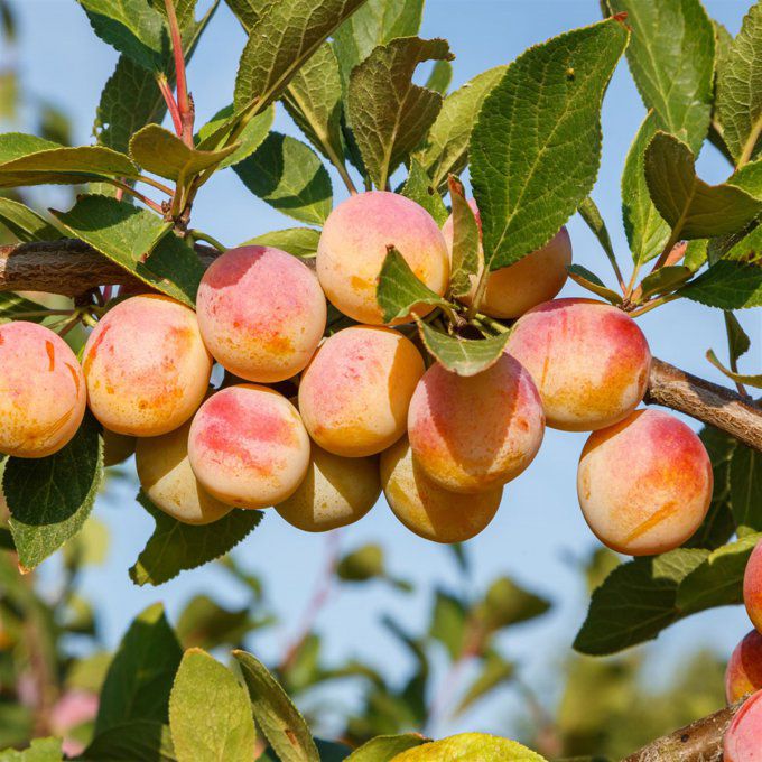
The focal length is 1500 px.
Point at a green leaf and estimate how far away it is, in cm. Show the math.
Location: (542, 140)
Opposite edges: (491, 268), (601, 21)
Apparent size = sqrt((601 - 491)**2 + (268 - 21)**2) = 270 px
Physical size ~ 6.9 cm
Distance = focal length * physical size / apparent size = 1500 * 6.9 / 270 = 38.3 cm
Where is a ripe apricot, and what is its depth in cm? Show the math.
Location: (583, 362)
Opposite edges: (530, 309), (632, 410)
Apparent size = sqrt((632 - 530)**2 + (410 - 309)**2) = 144 px
Physical size ~ 3.8 cm
Distance = focal length * physical size / apparent size = 1500 * 3.8 / 144 = 39.6 cm
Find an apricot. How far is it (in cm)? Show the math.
Location: (644, 483)
Opposite edges: (629, 554), (660, 410)
Apparent size = sqrt((660 - 629)**2 + (554 - 410)**2) = 147 px
Physical size ~ 4.0 cm
Distance = focal length * physical size / apparent size = 1500 * 4.0 / 147 = 40.8 cm
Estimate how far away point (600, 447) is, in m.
0.415
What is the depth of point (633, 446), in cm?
40.8
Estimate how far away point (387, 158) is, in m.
0.451
